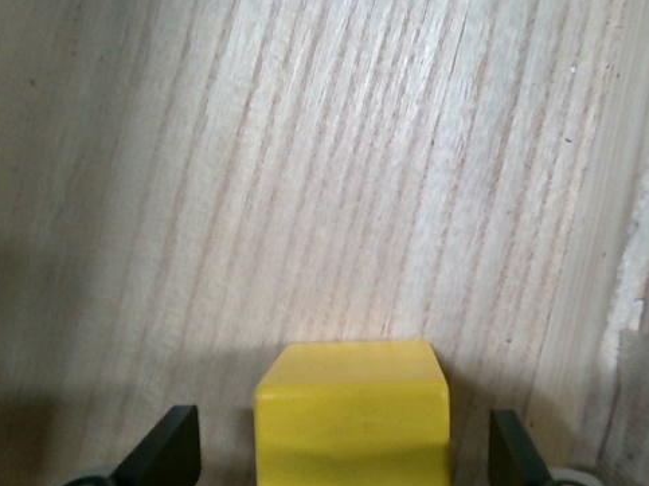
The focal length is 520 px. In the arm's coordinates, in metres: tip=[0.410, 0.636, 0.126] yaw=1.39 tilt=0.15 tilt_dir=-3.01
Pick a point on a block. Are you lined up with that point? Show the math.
Block: at (352, 449)
Spot straight below the gripper: (349, 424)
Offset right in the picture ≈ 0.004 m
Offset up in the picture ≈ 0.002 m
Picture right, in the arm's axes = (cos(yaw), sin(yaw)) = (cos(1.39), sin(1.39)) = (0.180, 0.984)
Picture up, in the arm's axes = (-sin(yaw), cos(yaw)) = (-0.984, 0.180)
Move = offset right × picture right + offset up × picture up = 0.004 × (0.180, 0.984) + 0.002 × (-0.984, 0.180) = (-0.001, 0.004) m
New position = tip + move = (0.410, 0.636) + (-0.001, 0.004) = (0.409, 0.640) m
Distance to move = √((-0.001)² + 0.004²) = 0.004 m
Lined up (within 0.02 m)? 0.004 < 0.02, so yes
